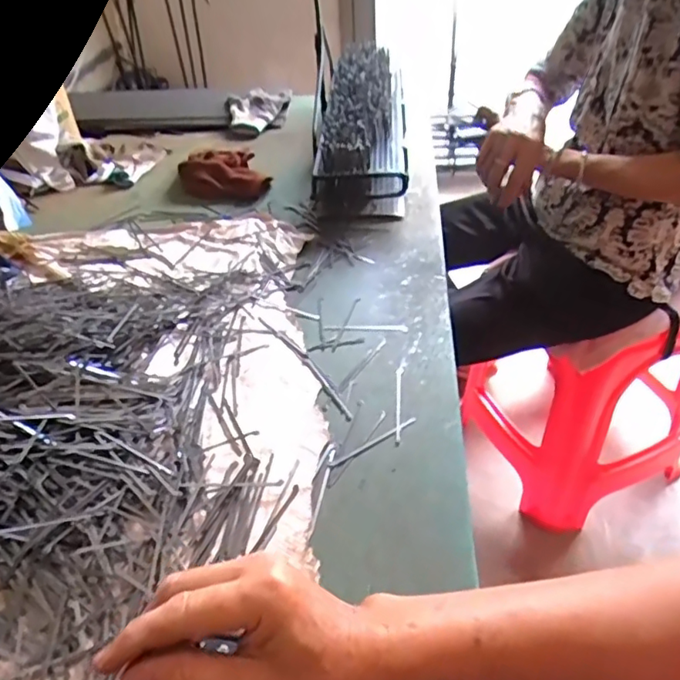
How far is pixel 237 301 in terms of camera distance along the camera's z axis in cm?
80.9

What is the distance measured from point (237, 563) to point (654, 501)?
121.4 cm

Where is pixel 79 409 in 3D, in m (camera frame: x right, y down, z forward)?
(-0.283, 0.075, 0.628)

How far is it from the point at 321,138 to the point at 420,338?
1.356ft

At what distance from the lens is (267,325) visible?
768 millimetres

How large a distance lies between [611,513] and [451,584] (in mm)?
861

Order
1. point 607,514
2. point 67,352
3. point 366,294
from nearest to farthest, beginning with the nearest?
point 67,352 → point 366,294 → point 607,514

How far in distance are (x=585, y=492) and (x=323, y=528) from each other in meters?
0.85

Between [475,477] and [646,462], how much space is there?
337mm

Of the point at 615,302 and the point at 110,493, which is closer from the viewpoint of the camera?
the point at 110,493

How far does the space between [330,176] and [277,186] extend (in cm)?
19.0

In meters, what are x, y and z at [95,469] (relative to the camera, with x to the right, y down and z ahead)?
(-0.241, 0.128, 0.571)

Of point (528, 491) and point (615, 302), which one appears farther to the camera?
point (528, 491)

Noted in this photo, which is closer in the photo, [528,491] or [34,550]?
[34,550]

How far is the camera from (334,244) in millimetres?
904

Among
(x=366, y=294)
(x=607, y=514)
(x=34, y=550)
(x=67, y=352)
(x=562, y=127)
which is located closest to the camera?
(x=34, y=550)

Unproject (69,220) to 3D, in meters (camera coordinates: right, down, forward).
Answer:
(-0.498, -0.221, 1.066)

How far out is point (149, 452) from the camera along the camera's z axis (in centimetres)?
60.1

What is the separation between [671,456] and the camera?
3.926ft

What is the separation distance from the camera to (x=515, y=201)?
3.207 ft

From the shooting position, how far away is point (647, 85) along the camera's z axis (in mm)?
765

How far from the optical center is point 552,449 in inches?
45.08

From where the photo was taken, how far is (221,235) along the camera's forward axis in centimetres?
95.1
